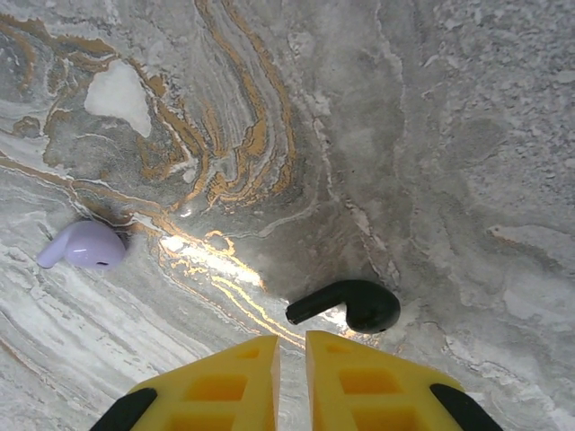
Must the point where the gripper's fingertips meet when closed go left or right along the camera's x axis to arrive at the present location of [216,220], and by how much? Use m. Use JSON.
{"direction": "left", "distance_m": 0.023}

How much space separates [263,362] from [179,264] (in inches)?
2.02

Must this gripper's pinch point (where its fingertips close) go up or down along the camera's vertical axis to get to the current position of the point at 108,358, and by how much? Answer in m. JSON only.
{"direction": "down", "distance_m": 0.018}

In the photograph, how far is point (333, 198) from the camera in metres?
0.098

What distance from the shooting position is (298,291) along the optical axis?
10.8cm

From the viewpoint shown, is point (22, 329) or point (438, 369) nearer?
point (438, 369)

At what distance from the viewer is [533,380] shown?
10.4 centimetres

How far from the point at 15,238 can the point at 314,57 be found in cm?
11.6

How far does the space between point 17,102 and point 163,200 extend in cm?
5.3

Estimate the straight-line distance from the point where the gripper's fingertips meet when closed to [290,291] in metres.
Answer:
0.020

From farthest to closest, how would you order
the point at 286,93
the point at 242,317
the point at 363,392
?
the point at 242,317, the point at 286,93, the point at 363,392

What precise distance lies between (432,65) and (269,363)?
0.258 ft

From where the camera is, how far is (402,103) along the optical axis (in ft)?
0.289

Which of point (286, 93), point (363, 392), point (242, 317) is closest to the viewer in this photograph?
point (363, 392)

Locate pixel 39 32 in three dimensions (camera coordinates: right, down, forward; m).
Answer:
(-0.070, -0.052, 0.098)

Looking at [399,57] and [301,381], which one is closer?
[399,57]

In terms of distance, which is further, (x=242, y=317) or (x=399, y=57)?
(x=242, y=317)

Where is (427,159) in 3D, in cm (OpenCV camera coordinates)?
(3.6, -1.5, 9.1)

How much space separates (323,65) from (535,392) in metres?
0.114

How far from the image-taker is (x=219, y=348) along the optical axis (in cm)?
12.0

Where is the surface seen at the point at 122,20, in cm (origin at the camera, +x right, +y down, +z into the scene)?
(-4.5, -5.3, 9.3)

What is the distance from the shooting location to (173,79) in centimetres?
9.6

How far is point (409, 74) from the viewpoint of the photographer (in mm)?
86

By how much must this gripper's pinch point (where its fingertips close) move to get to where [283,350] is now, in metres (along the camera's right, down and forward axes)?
(-0.003, 0.009, 0.022)

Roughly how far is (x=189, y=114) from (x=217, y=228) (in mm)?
34

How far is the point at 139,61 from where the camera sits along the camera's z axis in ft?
0.314

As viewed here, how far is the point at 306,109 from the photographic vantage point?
3.64 inches
